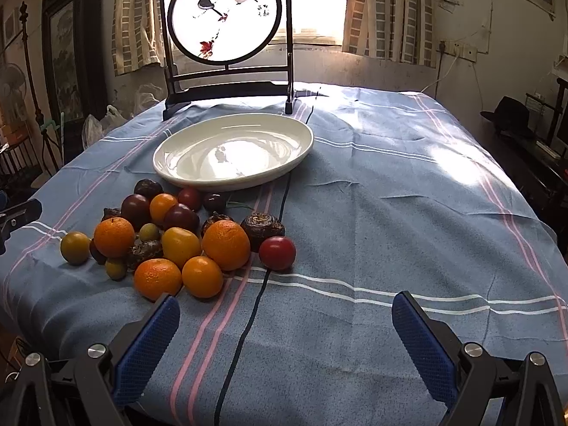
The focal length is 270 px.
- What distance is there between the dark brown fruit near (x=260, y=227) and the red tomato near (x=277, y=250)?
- 3.5 cm.
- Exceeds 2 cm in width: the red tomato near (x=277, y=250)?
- Yes.
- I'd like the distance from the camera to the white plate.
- 41.6 cm.
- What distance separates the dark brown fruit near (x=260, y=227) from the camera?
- 25.3 cm.
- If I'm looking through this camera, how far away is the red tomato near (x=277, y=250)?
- 22.9 cm.
